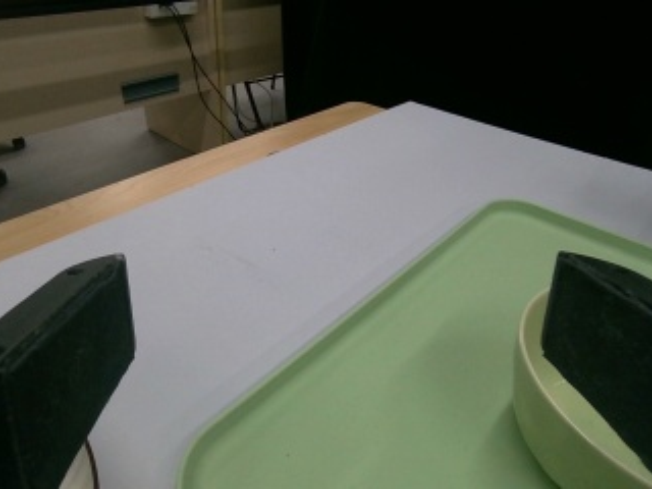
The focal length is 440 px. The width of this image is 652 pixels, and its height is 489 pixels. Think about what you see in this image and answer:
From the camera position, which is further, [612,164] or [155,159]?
[155,159]

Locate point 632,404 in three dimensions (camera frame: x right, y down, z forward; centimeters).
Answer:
(5.1, 2.7, 7.8)

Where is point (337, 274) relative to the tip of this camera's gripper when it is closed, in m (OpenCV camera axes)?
(0.008, 0.015, 0.223)

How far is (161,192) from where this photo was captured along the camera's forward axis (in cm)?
44.9

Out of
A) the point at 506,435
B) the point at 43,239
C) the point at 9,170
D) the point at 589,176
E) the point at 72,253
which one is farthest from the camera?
the point at 9,170

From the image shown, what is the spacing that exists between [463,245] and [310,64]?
117.1 centimetres

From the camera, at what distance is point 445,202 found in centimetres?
43.6

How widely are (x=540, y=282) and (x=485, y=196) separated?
131 millimetres

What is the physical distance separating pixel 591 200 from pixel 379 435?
353 mm

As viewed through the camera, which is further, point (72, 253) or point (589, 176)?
point (589, 176)

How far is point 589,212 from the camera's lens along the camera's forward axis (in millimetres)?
435

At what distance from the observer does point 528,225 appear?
40.8 centimetres

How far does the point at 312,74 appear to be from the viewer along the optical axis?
139.5 centimetres

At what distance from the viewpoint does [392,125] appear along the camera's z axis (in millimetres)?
596

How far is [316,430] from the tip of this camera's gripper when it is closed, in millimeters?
145

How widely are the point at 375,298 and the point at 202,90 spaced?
1.404 meters

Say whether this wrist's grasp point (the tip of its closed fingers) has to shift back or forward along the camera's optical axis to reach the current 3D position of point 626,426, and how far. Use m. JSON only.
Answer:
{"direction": "back", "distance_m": 0.035}

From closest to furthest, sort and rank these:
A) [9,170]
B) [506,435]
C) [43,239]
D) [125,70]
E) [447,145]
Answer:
[506,435] < [43,239] < [447,145] < [125,70] < [9,170]

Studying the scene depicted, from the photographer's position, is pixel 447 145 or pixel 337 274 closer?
pixel 337 274

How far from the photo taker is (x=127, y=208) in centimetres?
42.1

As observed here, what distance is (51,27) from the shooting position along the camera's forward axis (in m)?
1.079

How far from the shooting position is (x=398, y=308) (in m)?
0.308

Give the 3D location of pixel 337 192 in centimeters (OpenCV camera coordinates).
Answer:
(1.0, -5.1, 43.7)

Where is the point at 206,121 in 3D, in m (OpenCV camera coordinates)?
(-0.443, -0.457, 1.609)

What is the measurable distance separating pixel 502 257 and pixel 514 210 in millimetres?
77

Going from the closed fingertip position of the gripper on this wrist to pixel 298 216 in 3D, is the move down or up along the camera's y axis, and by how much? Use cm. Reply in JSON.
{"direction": "up", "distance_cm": 3.2}

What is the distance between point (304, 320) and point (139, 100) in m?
1.303
